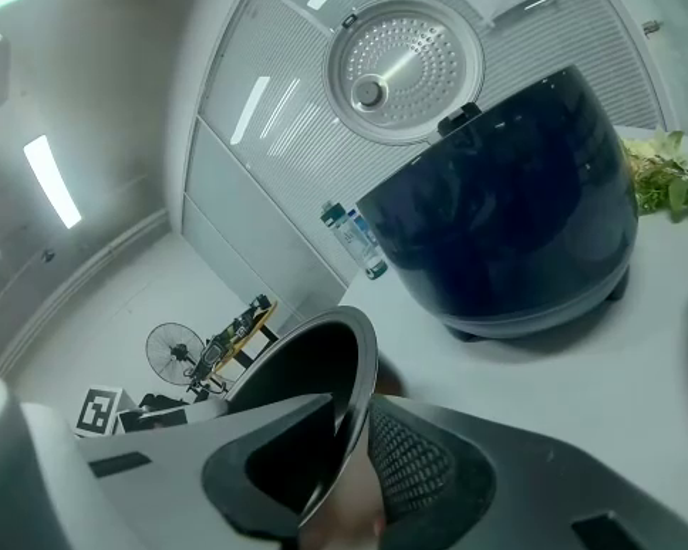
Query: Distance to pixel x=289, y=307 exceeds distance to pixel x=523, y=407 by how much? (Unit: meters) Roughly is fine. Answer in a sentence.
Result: Subtracting the depth of pixel x=523, y=407 from that of pixel x=289, y=307 gives 2.5 meters.
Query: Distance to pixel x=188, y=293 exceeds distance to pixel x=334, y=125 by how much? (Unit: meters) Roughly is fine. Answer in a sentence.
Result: Subtracting the depth of pixel x=334, y=125 from that of pixel x=188, y=293 gives 1.8 meters.
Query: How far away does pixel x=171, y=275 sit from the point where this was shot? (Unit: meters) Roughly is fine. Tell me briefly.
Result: The picture puts pixel x=171, y=275 at a depth of 2.8 meters.
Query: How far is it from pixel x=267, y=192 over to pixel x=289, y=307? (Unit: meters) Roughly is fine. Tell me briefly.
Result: As the crow flies, pixel x=267, y=192 to pixel x=289, y=307 is 1.5 meters.
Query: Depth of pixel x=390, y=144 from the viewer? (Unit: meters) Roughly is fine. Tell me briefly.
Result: Pixel x=390, y=144 has a depth from the camera of 0.3 meters.
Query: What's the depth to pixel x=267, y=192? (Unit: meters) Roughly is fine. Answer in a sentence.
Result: From the viewpoint of this photo, pixel x=267, y=192 is 1.6 meters away.
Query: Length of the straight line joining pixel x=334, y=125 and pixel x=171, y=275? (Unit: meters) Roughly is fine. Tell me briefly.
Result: The Euclidean distance from pixel x=334, y=125 to pixel x=171, y=275 measures 3.2 meters.
